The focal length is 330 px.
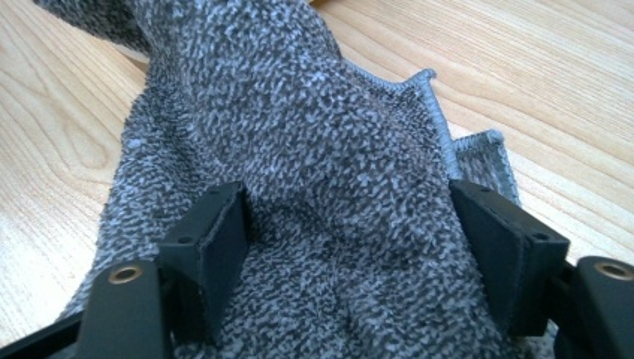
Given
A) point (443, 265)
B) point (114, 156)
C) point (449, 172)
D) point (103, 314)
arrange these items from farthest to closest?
point (114, 156)
point (449, 172)
point (443, 265)
point (103, 314)

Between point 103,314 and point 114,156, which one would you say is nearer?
point 103,314

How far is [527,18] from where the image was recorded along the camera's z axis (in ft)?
0.58

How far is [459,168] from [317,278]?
6.5 centimetres

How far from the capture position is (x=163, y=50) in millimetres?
99

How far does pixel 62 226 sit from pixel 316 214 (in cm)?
9.6

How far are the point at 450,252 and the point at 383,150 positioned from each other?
0.03 metres

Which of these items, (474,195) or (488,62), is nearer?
(474,195)

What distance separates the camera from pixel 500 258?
0.07 meters

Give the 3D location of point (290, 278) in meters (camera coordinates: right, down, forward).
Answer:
(-0.006, 0.023, 0.076)

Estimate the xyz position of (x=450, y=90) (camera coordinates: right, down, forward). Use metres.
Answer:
(0.063, -0.041, 0.151)

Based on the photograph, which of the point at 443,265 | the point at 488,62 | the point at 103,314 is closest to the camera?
the point at 103,314

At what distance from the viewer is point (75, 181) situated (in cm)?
12.3

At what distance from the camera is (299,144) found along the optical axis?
0.08m

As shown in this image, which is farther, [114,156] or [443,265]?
[114,156]

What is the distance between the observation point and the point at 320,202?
80mm

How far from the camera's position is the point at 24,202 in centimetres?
11.9

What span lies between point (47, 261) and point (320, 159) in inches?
3.99

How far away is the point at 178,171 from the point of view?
0.09m

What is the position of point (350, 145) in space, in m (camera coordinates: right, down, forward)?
(0.008, -0.008, 0.076)

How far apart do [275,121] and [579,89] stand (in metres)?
0.15

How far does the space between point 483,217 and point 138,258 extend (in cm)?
7.8

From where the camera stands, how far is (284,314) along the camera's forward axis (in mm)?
69
